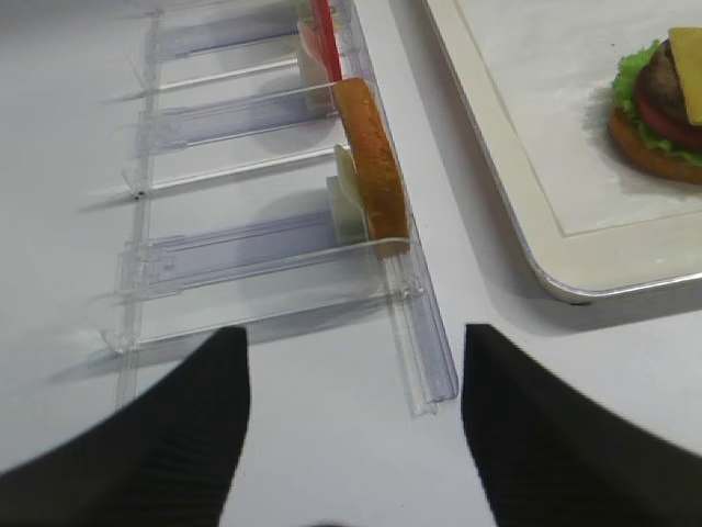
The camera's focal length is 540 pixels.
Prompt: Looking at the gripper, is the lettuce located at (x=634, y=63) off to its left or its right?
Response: For the lettuce located at (x=634, y=63), it's right.

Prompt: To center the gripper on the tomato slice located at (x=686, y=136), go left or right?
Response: Pretty sure it's right.

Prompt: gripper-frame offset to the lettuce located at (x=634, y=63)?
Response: Move the gripper 0.189 metres right, 0.047 metres up and 0.272 metres forward.

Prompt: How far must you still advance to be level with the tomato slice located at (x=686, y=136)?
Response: Roughly 0.208 metres ahead of the tips.

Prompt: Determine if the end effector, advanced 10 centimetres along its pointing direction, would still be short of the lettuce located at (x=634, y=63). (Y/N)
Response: Y

